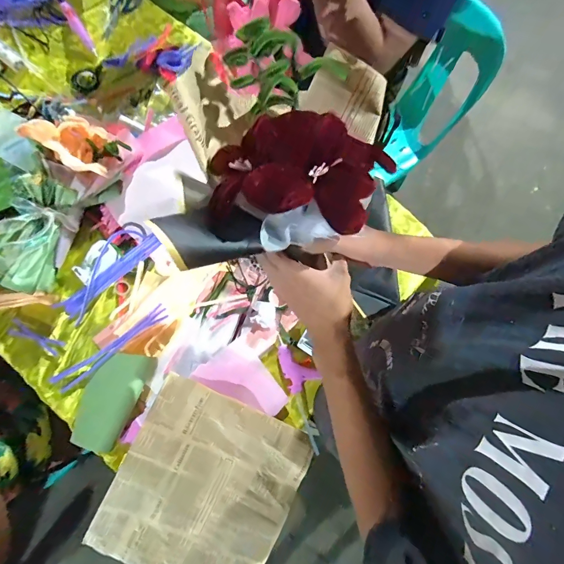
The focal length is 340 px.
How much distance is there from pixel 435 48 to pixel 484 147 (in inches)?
38.16

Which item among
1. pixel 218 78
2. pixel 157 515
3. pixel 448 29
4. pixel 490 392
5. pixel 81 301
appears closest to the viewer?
pixel 490 392

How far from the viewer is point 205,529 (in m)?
0.670

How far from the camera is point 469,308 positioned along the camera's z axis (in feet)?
1.110

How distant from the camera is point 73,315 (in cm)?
76.9

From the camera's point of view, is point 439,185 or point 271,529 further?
point 439,185

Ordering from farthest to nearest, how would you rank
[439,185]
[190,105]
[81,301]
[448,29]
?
1. [439,185]
2. [448,29]
3. [81,301]
4. [190,105]

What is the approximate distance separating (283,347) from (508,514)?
558 mm

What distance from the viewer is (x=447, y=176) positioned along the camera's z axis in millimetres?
1805

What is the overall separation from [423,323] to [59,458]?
110.1cm

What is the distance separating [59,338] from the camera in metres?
0.761

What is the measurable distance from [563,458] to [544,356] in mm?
69

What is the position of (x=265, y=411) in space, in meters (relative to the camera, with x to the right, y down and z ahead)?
(-0.034, 0.271, 0.704)

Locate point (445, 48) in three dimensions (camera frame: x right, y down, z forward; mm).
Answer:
(546, -779, 1122)

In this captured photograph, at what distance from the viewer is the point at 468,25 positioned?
1032mm

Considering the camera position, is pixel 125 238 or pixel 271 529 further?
pixel 125 238

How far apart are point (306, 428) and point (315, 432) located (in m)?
0.020

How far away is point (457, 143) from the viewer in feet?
6.069

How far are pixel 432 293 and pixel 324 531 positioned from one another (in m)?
1.481

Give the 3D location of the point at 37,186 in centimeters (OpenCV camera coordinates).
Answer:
(-52.6, -20.6, 72.4)

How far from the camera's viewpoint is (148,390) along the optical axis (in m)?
0.725

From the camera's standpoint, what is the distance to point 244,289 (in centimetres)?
77.8

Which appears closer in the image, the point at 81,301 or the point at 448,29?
the point at 81,301
